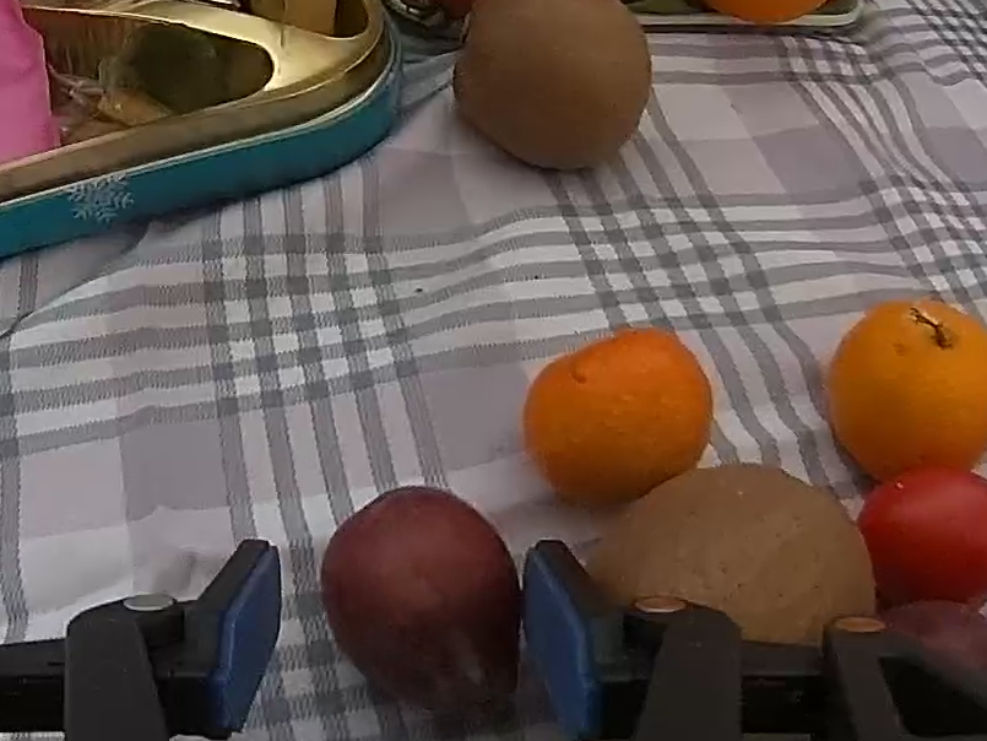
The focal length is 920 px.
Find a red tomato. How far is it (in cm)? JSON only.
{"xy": [941, 535], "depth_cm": 16.0}
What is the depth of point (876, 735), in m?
0.069
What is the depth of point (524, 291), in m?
0.230
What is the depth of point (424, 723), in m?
0.168
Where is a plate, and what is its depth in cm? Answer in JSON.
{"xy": [823, 16], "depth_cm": 29.5}
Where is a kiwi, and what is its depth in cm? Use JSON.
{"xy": [738, 551], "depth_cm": 14.1}
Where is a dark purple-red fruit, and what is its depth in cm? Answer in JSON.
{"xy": [426, 594], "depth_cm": 14.1}
